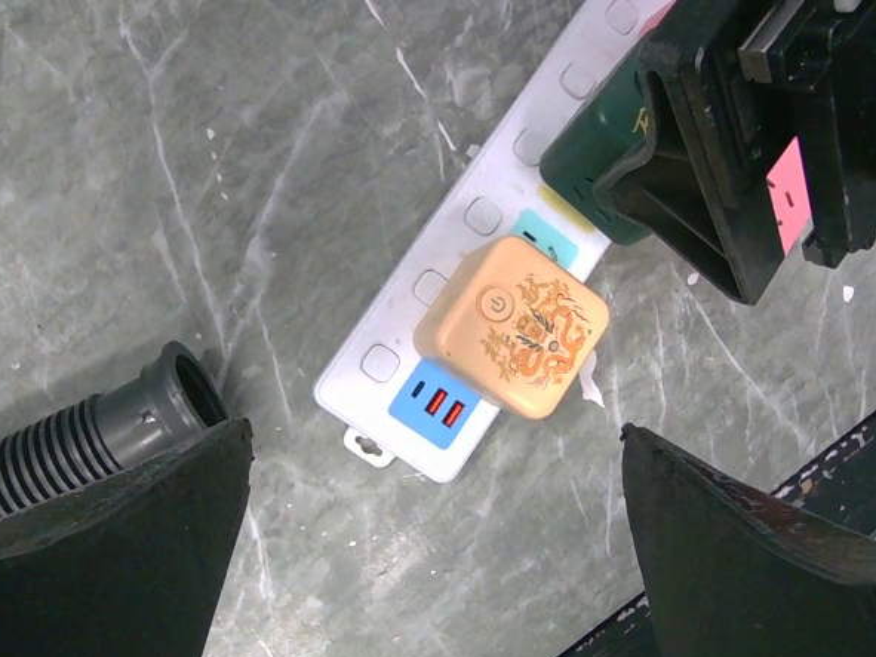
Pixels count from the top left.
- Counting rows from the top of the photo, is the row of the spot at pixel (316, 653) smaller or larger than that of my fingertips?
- larger
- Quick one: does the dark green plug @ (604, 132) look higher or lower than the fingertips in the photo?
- higher
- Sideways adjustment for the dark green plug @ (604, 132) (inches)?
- right 2.2 in
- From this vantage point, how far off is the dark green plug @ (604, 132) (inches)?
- 9.2 in
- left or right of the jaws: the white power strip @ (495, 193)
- right
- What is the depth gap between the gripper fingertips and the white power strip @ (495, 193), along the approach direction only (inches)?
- 6.8 in
